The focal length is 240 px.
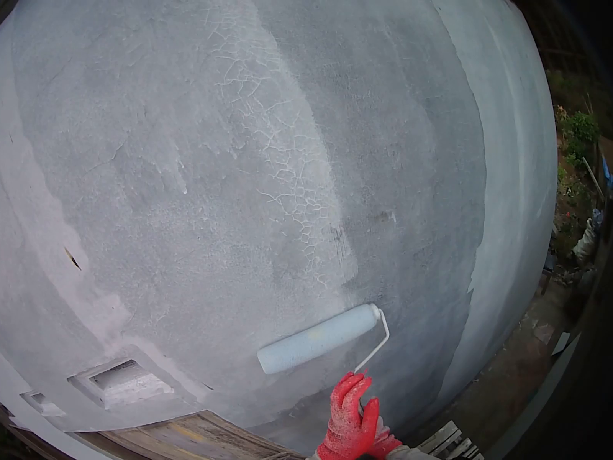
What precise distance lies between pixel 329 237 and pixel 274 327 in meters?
0.19

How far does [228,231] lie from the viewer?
31.1 centimetres

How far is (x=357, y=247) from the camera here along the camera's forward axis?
0.40m

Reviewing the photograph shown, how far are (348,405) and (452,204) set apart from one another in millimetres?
468

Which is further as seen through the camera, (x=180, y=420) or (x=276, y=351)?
(x=180, y=420)

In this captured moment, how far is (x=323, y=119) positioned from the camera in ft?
1.02

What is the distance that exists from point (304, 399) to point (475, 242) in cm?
66.8

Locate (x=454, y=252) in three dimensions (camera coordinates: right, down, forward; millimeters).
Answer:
(397, 56, 537)

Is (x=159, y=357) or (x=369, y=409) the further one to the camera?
(x=159, y=357)

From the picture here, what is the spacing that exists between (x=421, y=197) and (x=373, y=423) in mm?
403

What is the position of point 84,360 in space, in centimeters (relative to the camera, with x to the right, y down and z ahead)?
(-44.1, 26.8, 25.4)

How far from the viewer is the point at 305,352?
1.217ft

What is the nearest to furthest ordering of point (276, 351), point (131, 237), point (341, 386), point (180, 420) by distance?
point (131, 237) → point (341, 386) → point (276, 351) → point (180, 420)

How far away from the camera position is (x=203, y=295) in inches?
12.76

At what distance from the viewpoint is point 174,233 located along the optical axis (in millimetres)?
280

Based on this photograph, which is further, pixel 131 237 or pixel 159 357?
pixel 159 357

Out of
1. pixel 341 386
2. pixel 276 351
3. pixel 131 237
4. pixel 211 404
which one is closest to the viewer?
pixel 131 237

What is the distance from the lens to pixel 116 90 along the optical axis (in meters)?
0.19

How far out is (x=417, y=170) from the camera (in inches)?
15.74

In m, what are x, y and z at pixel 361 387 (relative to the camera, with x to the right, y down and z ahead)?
(0.086, 0.223, 0.275)

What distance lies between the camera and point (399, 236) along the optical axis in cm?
43.1

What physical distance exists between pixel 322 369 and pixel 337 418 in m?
0.22

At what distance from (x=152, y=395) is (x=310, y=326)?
1.318 ft
